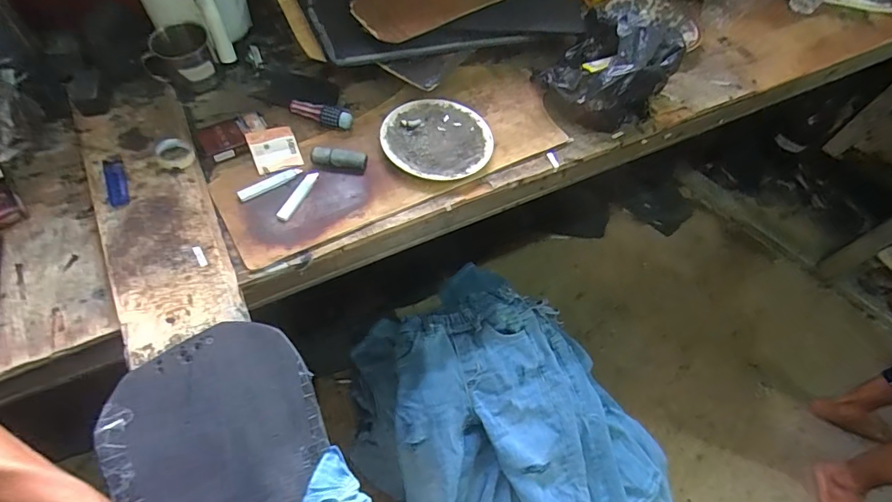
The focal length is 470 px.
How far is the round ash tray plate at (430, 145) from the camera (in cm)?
74.1
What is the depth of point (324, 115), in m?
0.722
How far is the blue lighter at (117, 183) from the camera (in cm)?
62.2
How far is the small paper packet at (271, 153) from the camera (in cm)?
69.1
